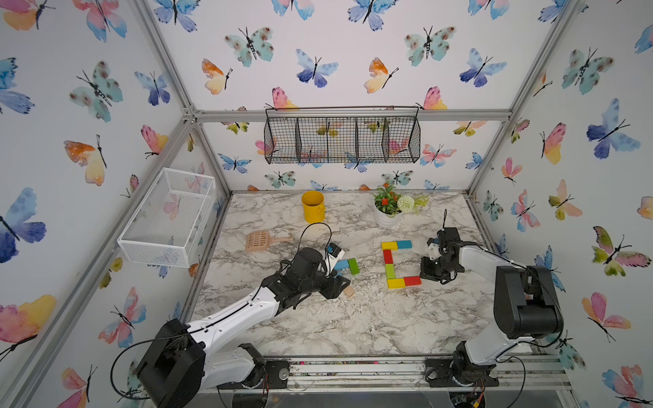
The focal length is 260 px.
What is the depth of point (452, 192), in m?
1.240
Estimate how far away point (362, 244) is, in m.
1.049
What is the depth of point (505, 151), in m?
1.054
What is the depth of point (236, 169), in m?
1.169
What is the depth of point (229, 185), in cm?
124.0
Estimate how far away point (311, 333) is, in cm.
83.4
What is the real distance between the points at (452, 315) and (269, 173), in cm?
94.9
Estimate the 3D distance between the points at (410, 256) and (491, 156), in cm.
55.3
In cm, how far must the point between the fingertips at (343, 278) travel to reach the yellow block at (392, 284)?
22.4
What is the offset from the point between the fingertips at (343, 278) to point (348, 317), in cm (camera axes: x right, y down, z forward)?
1.7, 14.5, 5.5
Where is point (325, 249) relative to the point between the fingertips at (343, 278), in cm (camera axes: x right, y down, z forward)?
-5.3, -10.6, -11.0
